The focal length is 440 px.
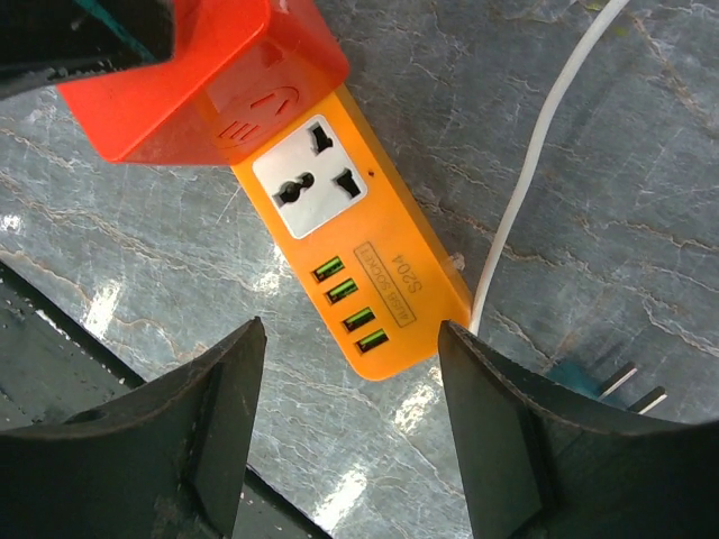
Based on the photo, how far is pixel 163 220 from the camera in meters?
0.215

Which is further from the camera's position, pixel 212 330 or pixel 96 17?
pixel 212 330

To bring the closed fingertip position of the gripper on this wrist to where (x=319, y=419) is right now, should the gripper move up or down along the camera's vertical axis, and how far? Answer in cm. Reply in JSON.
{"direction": "down", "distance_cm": 5.1}

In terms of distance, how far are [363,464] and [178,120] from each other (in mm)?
170

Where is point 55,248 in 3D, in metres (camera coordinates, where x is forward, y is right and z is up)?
(0.236, -0.164, 0.012)

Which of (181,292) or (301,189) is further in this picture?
(181,292)

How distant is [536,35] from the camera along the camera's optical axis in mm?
158

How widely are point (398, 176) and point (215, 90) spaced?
0.078m

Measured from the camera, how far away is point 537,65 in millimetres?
160

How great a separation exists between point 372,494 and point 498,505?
136 millimetres

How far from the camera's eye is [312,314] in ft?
0.661

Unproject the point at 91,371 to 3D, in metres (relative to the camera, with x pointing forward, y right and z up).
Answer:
(0.243, -0.149, -0.056)

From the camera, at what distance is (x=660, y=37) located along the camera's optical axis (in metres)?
0.148

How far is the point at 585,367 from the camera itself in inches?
6.82

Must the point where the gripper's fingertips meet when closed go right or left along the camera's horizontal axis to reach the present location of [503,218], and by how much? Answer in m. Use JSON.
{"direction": "right", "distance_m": 0.057}

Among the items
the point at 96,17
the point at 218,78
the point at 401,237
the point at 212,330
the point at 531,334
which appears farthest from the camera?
the point at 212,330

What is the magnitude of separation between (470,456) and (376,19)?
6.29 inches

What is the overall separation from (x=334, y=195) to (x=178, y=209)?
0.313 feet

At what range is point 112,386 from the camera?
0.791 ft

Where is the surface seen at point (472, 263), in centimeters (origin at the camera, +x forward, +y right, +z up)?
(17.8, 4.7, 0.3)

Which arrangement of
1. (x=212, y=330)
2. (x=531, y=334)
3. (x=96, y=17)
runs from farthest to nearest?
(x=212, y=330) > (x=531, y=334) > (x=96, y=17)

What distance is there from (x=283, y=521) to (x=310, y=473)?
3.4 centimetres

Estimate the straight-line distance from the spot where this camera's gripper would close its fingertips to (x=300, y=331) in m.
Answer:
0.061

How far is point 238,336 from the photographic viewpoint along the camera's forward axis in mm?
129

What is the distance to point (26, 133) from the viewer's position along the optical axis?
0.749 ft

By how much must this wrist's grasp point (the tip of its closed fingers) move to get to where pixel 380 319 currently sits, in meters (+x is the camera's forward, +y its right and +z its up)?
(0.012, 0.010, 0.003)

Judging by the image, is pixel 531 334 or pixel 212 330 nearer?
pixel 531 334
